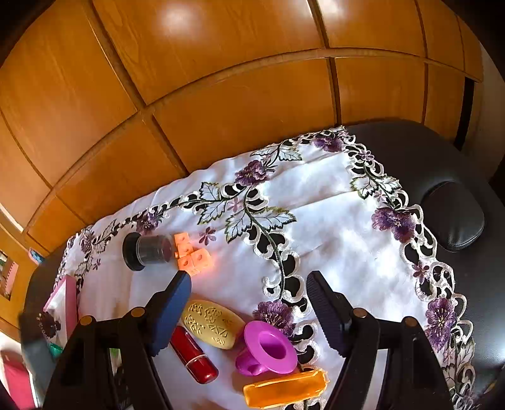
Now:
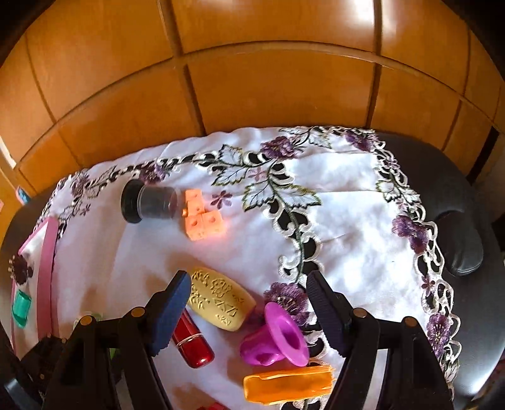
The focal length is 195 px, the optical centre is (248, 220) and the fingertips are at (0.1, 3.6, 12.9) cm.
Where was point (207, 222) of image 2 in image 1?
[196, 260]
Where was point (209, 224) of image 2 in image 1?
[198, 262]
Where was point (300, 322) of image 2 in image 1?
[288, 333]
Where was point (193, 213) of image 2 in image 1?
[183, 255]
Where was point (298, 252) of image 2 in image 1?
[278, 271]
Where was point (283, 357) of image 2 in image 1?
[266, 368]
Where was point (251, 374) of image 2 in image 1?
[249, 384]
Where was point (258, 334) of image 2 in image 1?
[246, 349]
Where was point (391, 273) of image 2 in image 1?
[376, 270]
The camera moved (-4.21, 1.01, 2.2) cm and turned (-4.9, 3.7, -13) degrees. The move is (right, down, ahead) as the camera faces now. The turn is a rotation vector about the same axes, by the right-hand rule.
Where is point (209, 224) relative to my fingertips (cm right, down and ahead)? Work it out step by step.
Match in image 1: (198, 262)
Lens distortion: too large to triangulate
Depth ≈ 20.3 cm
Right of the camera = (x - centre x) × depth / focal length = (209 - 248) × 20.3 / 195 = -4.1 cm
Down from the camera = (y - centre y) × depth / focal length = (224 - 220) × 20.3 / 195 = 0.4 cm
From the fingertips = (right, down, depth) - fingertips = (-4.1, 0.4, 20.3) - (0.1, 3.6, 12.9) = (-4.2, -3.2, 7.4) cm
If I closed now, would that point be between the fingertips? no
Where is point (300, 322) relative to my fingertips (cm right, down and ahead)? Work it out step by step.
Match in image 1: (288, 333)
Lens distortion: too large to triangulate
Depth ≈ 15.1 cm
Right of the camera ≈ 4.6 cm
Down from the camera ≈ 9.0 cm
From the fingertips = (right, down, depth) - fingertips = (4.6, 9.0, 15.1) - (0.1, 3.6, 12.9) = (4.5, 5.4, 2.2) cm
If I closed now, would that point be between the fingertips? no
